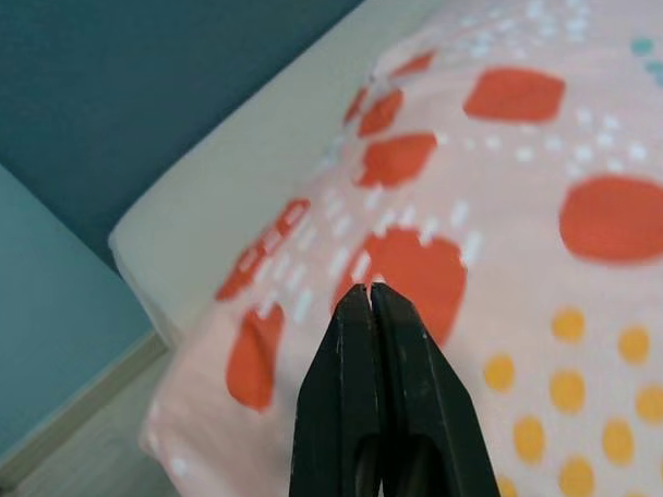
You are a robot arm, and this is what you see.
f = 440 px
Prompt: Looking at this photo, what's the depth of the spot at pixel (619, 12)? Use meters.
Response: I'd say 0.320 m.

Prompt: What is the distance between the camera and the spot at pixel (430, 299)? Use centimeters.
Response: Maybe 21.0 cm.

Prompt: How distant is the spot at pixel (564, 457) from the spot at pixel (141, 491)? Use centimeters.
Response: Approximately 86.2 cm.

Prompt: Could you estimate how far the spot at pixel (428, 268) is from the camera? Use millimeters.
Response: That's 218 mm.

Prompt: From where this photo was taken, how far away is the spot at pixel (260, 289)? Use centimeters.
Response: Roughly 25.9 cm.

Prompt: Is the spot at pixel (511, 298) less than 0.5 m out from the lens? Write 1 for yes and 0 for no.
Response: 1

